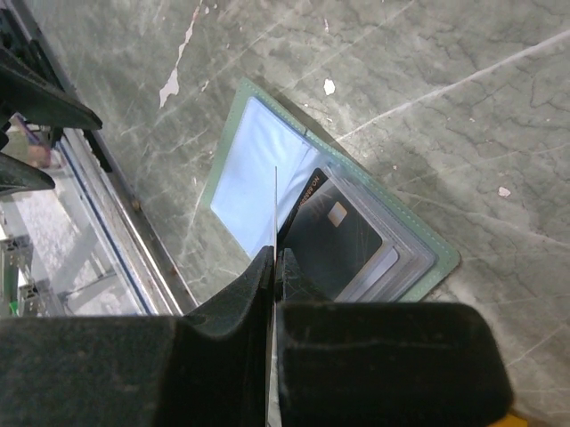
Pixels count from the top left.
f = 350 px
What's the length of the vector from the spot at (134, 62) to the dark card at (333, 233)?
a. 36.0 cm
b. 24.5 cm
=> b
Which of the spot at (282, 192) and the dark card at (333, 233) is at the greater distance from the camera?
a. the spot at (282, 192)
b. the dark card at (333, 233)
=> a
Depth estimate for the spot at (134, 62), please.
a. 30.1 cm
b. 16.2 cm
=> a
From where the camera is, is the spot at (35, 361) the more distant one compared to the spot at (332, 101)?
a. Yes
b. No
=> b
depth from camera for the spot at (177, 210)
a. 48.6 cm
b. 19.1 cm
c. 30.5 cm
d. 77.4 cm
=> c
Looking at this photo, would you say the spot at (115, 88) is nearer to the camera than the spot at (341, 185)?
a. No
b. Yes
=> a
